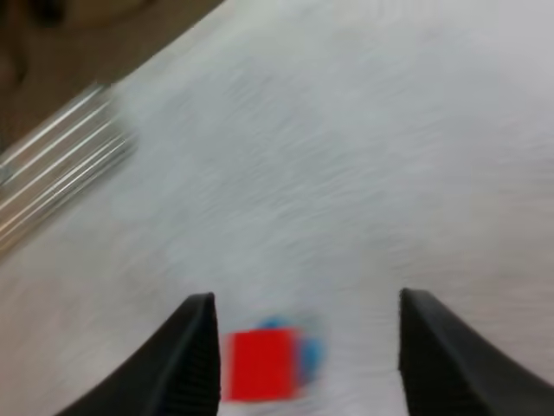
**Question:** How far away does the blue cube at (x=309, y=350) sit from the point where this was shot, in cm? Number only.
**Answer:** 36.7

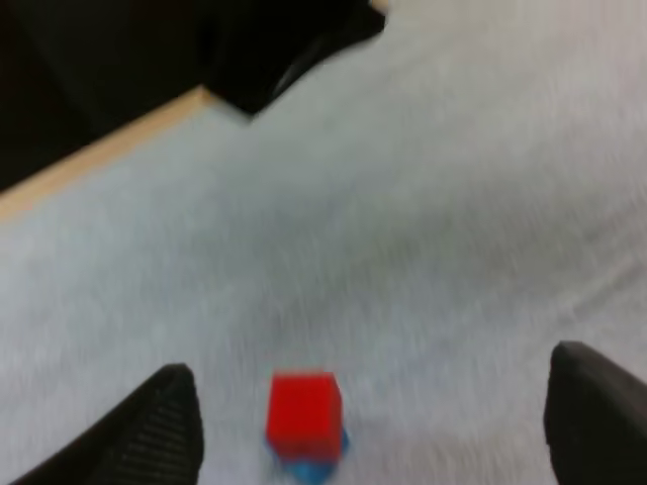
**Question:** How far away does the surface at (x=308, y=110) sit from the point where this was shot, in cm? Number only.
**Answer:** 58.7

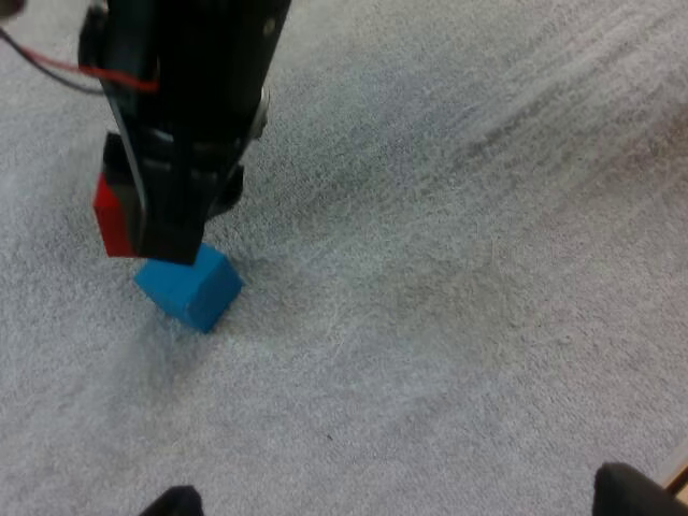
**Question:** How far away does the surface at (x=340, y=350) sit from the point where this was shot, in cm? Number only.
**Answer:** 29.1

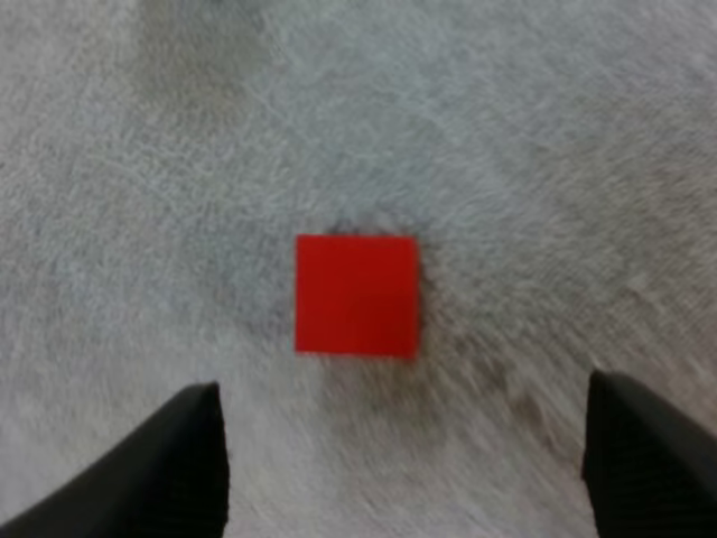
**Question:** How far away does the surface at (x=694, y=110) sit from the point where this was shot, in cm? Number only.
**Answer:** 24.6

